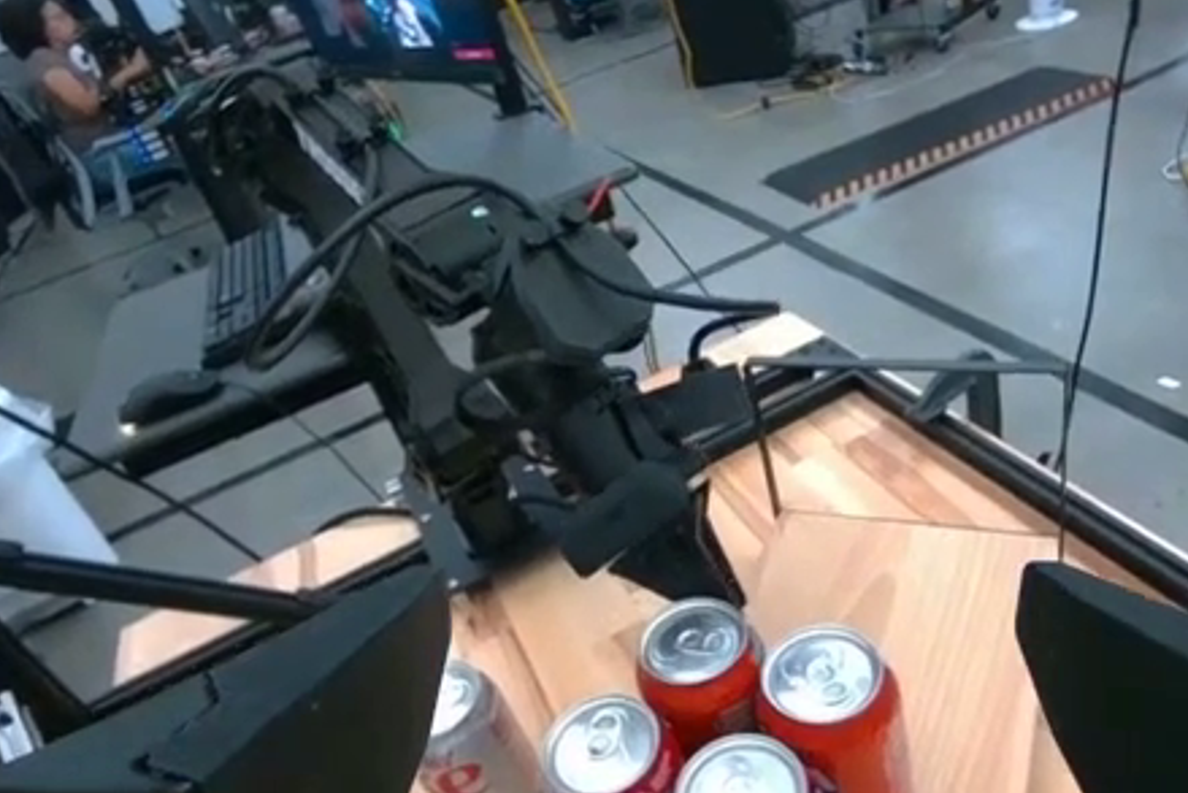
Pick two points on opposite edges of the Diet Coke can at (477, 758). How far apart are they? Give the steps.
True size ≈ 5.9 cm
Edges: (426, 788), (520, 734)
Size in the image = √((520 - 426)² + (788 - 734)²) = 108 px
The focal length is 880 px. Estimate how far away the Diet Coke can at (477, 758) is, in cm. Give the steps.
Distance = focal length × true size / size in the image = 880 × 5.9 / 108 = 48.1 cm
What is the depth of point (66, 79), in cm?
413.6
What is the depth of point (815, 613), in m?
0.581
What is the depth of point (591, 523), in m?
0.408
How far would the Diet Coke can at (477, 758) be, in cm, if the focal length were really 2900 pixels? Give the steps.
Distance = focal length × true size / size in the image = 2900 × 5.9 / 108 = 158.4 cm
